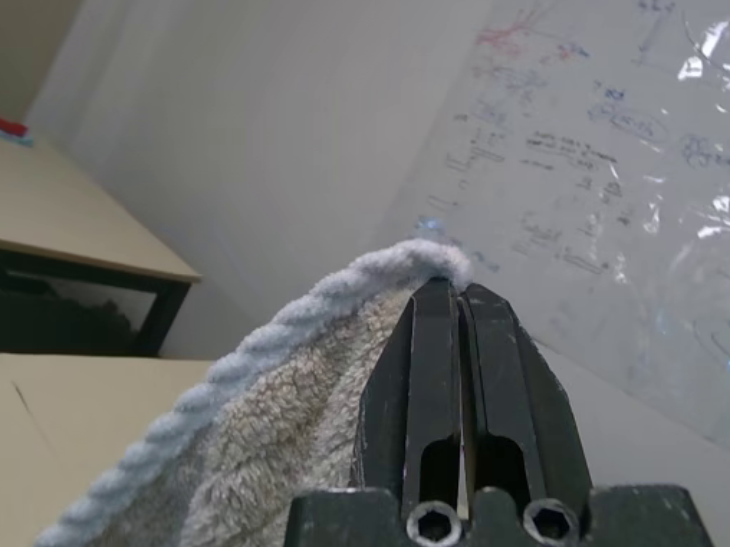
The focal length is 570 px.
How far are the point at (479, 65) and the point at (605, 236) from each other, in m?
About 0.61 meters.
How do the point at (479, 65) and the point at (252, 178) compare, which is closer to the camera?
The point at (479, 65).
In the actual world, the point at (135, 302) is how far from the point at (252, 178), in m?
About 0.77 meters.
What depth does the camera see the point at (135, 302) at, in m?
About 2.27 meters.
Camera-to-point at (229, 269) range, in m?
About 1.92 meters.
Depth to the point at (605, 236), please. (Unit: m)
About 1.31 meters.
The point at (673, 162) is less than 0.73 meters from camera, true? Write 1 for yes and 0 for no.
0
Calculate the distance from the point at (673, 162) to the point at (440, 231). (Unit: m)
About 0.60 meters.
